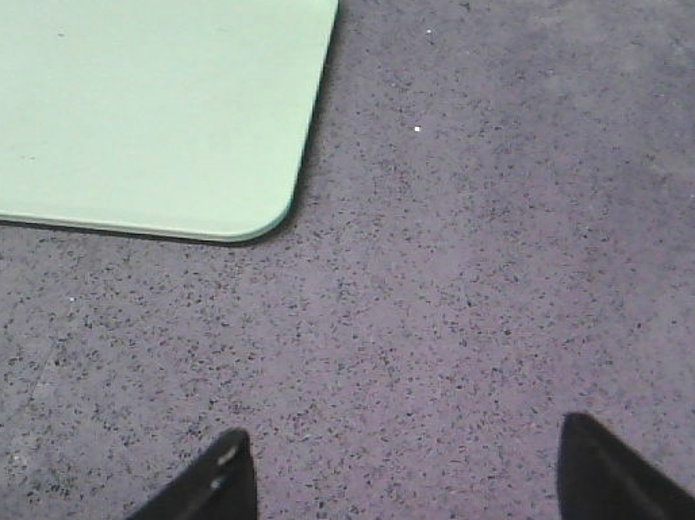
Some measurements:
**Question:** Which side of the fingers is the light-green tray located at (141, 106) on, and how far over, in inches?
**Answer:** Looks like 7.0 inches to the left.

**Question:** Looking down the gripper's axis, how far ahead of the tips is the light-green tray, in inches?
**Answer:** 14.2 inches from the fingertips.

